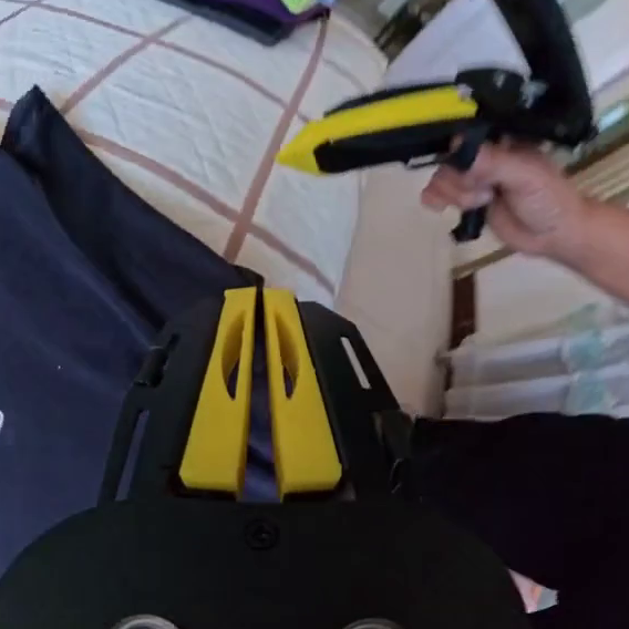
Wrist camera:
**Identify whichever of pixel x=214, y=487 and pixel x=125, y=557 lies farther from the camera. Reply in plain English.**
Pixel x=214, y=487 is further.

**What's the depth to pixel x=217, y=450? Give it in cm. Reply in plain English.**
Estimated at 6.7 cm.

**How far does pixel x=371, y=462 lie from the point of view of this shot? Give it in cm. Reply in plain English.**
6.9 cm.

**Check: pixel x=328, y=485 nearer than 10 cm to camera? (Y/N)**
Y

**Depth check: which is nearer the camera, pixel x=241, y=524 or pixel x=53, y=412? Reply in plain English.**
Pretty sure it's pixel x=241, y=524.

